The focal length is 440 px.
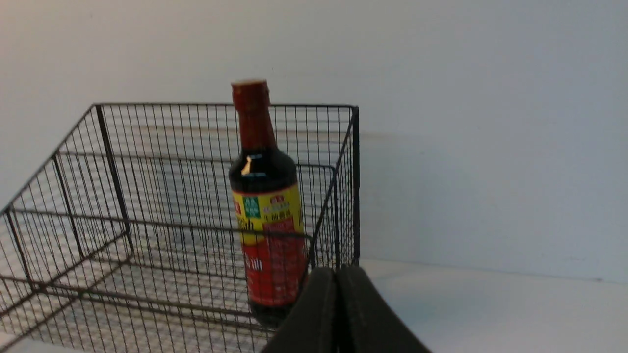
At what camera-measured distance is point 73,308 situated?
519 millimetres

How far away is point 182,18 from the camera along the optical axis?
566 millimetres

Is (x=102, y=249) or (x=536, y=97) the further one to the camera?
(x=102, y=249)

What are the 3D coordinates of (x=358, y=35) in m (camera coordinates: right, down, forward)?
(0.051, -0.171, 0.522)

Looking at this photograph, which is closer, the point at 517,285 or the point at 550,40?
the point at 550,40

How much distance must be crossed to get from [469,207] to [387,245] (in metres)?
0.124

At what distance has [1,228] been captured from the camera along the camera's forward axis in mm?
752

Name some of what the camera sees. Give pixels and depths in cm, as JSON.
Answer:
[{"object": "rack", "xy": [113, 162], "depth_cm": 65.6}]

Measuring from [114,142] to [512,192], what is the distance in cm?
55.9

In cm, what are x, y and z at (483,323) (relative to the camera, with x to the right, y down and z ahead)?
(19.1, 16.2, 50.6)

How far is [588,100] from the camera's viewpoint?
0.488 m

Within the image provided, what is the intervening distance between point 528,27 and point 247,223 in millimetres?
360

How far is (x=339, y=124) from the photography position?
1.867ft

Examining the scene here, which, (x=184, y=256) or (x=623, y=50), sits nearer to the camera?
(x=623, y=50)

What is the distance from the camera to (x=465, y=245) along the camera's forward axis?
0.599 meters

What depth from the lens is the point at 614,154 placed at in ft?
1.655

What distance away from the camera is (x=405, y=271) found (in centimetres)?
60.9

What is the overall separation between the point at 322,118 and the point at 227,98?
0.432 ft
